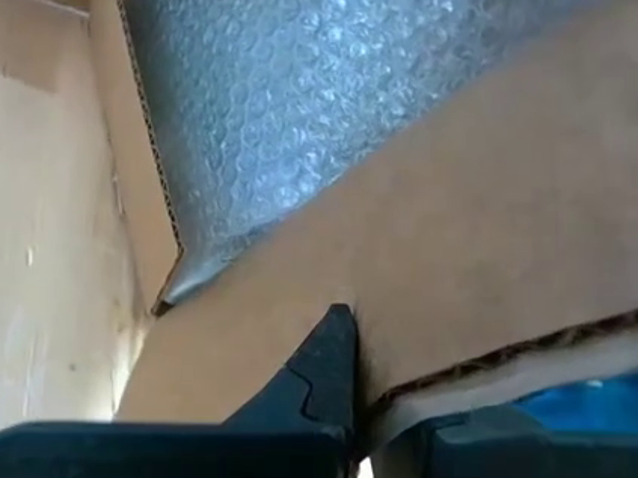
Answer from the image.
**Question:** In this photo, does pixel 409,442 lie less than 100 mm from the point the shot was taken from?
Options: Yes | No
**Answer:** Yes

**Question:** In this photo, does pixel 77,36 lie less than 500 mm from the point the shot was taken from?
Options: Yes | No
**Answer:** Yes

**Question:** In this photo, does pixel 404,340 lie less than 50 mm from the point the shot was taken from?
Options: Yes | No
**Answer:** No

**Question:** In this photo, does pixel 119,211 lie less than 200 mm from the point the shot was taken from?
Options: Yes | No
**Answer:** No

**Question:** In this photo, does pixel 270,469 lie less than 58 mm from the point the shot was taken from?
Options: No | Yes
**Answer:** Yes

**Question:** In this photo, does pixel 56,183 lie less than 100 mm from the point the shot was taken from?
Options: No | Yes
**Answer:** No

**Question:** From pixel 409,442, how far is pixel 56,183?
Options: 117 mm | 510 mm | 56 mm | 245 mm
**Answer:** 245 mm

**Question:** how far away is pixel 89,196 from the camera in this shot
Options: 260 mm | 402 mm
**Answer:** 260 mm

